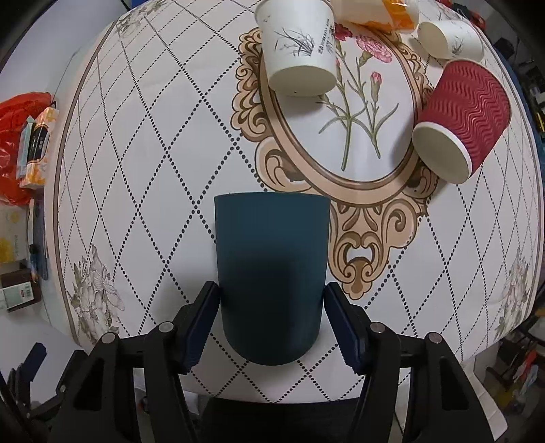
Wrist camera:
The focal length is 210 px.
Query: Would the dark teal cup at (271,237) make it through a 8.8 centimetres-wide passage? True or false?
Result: true
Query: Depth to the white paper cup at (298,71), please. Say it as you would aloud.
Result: eleven centimetres
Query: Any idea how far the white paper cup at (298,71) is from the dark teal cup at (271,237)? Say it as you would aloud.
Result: eleven centimetres
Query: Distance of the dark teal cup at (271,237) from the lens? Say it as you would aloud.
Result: nine centimetres
